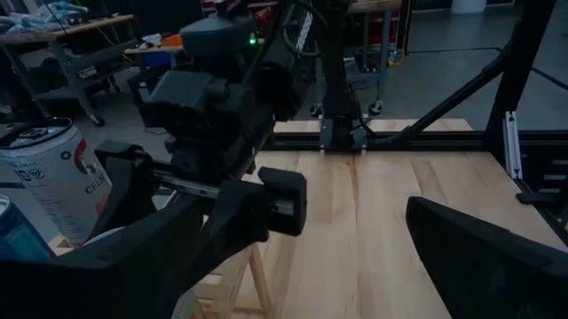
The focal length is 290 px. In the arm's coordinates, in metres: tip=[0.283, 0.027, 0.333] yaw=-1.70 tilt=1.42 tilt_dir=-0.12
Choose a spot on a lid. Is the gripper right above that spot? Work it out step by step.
Lid: pixel (32, 134)
Going straight down, the gripper lands: below the image
Offset right in the image ≈ -0.231 m
Offset up in the image ≈ 0.140 m
Image right, in the arm's axes = (cos(yaw), sin(yaw)) = (cos(-1.70), sin(-1.70)) = (-0.129, -0.992)
Image up, in the arm's axes = (-sin(yaw), cos(yaw)) = (0.992, -0.129)
Move = offset right × image right + offset up × image up = -0.231 × (-0.129, -0.992) + 0.140 × (0.992, -0.129) = (0.169, 0.211) m
New position = tip + move = (0.283, 0.027) + (0.169, 0.211) = (0.452, 0.238) m
Length of the move = √(0.169² + 0.211²) = 0.270 m
Lined up (within 0.02 m)? 0.270 ≥ 0.02, so no
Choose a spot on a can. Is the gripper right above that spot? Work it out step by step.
Can: pixel (46, 153)
Going straight down, the gripper lands: below the image
Offset right in the image ≈ -0.205 m
Offset up in the image ≈ 0.118 m
Image right, in the arm's axes = (cos(yaw), sin(yaw)) = (cos(-1.70), sin(-1.70)) = (-0.129, -0.992)
Image up, in the arm's axes = (-sin(yaw), cos(yaw)) = (0.992, -0.129)
Move = offset right × image right + offset up × image up = -0.205 × (-0.129, -0.992) + 0.118 × (0.992, -0.129) = (0.144, 0.188) m
New position = tip + move = (0.283, 0.027) + (0.144, 0.188) = (0.427, 0.215) m
Length of the move = √(0.144² + 0.188²) = 0.237 m
Lined up (within 0.02 m)? 0.237 ≥ 0.02, so no
